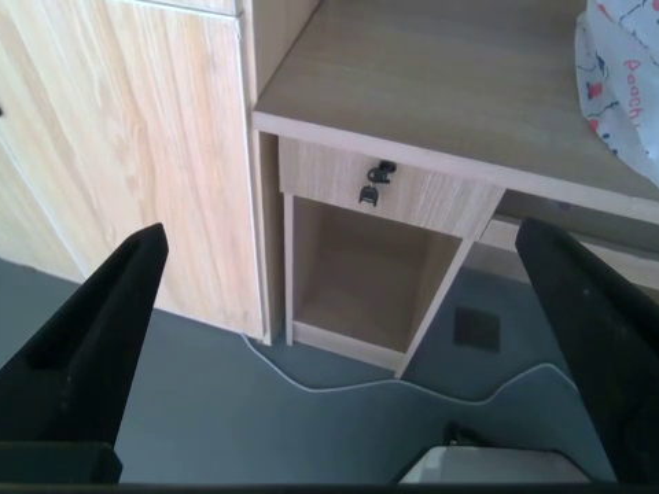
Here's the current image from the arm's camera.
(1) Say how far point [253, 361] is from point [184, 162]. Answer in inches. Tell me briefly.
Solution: About 24.4 inches apart.
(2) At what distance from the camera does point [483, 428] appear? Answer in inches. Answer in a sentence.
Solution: I'd estimate 42.1 inches.
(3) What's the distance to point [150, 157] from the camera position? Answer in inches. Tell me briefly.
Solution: Approximately 26.2 inches.
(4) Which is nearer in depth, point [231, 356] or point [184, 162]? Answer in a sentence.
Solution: Point [184, 162] is closest.
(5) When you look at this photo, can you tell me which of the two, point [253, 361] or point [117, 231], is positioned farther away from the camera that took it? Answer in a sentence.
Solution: Point [253, 361] lies farther out.
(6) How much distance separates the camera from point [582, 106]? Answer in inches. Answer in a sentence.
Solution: That's 24.8 inches.
